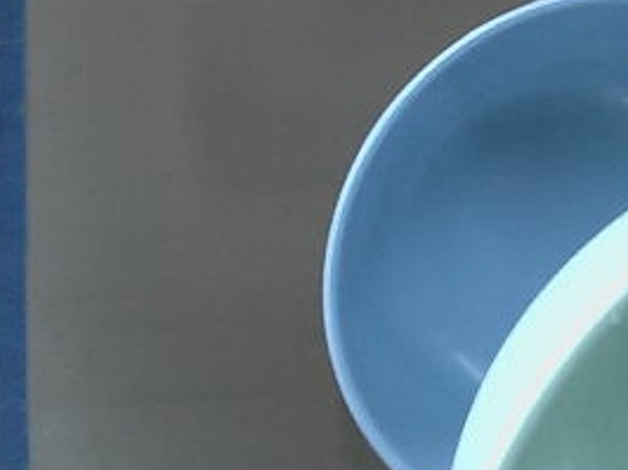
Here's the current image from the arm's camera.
(1) Point [8, 197] — depth? Report lengths in mm.
Solution: 293 millimeters
(2) Point [390, 218] — depth? Report lengths in mm.
Solution: 281 millimeters
(3) Point [53, 60] — depth? Report lengths in mm.
Solution: 286 millimeters
(4) Point [615, 452] — depth? Report lengths in mm.
Solution: 179 millimeters
(5) Point [419, 232] — depth? Report lengths in mm.
Solution: 292 millimeters
(6) Point [41, 64] — depth? Report lengths in mm.
Solution: 286 millimeters
